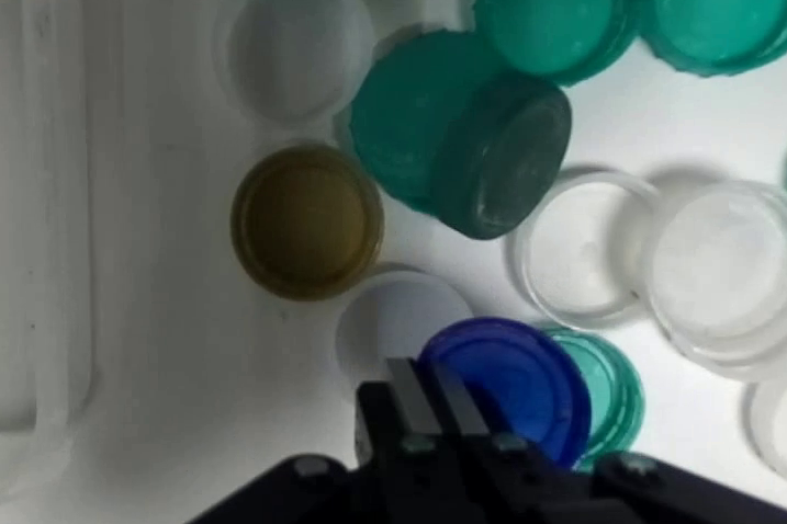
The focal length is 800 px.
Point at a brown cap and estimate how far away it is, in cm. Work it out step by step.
Location: (306, 221)
Edges: (251, 168), (362, 278)
Span in the image = √((362 − 251)² + (278 − 168)²) = 156 px
Actual span ≈ 4.1 cm
Distance from the camera = focal length × actual span / span in the image = 800 × 4.1 / 156 = 21.0 cm
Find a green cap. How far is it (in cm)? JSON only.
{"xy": [609, 393], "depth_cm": 21.3}
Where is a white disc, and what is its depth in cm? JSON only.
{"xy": [394, 311], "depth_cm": 21.8}
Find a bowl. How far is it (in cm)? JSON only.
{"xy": [54, 174], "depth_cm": 22.1}
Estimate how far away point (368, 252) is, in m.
0.214
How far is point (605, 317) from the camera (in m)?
0.215
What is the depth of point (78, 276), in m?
0.225
